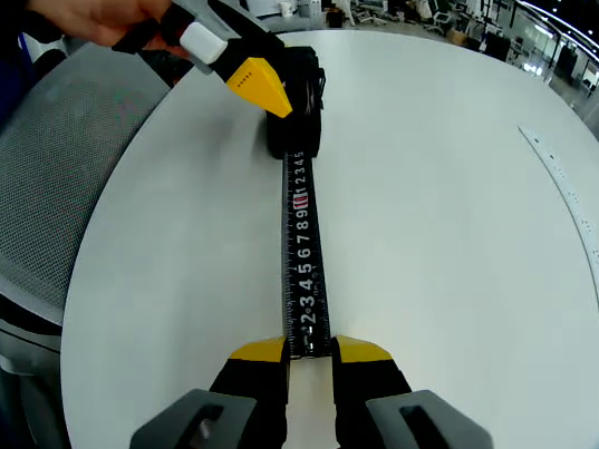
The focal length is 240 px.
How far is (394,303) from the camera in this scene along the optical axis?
0.421 feet

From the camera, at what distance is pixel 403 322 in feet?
0.399

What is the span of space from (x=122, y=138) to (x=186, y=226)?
0.843 ft

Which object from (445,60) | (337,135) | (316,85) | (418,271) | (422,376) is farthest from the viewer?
(445,60)

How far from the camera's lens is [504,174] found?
169 mm

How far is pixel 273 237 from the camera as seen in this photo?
0.528ft

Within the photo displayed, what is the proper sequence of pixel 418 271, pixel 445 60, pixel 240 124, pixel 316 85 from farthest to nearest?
pixel 445 60, pixel 240 124, pixel 316 85, pixel 418 271

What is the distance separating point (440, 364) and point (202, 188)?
222 mm

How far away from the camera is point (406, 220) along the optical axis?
15.6 cm

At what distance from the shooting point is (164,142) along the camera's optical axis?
0.809 feet

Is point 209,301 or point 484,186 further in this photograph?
point 484,186

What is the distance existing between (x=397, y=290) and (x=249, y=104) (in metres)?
0.259

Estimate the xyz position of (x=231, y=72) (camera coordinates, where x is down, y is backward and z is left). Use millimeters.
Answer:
(-104, -134, 47)

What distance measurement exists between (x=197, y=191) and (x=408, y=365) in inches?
8.10

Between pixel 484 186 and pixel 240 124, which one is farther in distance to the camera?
pixel 240 124

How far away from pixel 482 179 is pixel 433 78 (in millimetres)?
221

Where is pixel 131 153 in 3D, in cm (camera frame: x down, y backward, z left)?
(-9.7, -25.1, 22.8)

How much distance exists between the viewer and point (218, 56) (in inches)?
4.97

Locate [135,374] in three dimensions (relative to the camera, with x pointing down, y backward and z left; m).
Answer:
(0.109, -0.115, 0.120)

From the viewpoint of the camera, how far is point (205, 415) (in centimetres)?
4.9

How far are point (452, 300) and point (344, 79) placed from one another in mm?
290

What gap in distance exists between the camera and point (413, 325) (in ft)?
0.392

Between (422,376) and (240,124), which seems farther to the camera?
(240,124)
